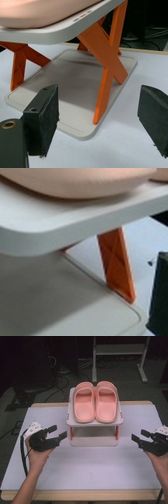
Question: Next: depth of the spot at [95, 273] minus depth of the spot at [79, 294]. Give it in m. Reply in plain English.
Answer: The spot at [95, 273] is farther from the camera than the spot at [79, 294] by 0.06m.

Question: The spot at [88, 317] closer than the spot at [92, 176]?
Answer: No.

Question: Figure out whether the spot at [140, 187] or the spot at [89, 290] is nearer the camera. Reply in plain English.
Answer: Between the spot at [89, 290] and the spot at [140, 187], the one closer to the camera is the spot at [140, 187].

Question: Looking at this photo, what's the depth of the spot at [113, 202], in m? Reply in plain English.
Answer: From the lens, the spot at [113, 202] is about 0.19m away.

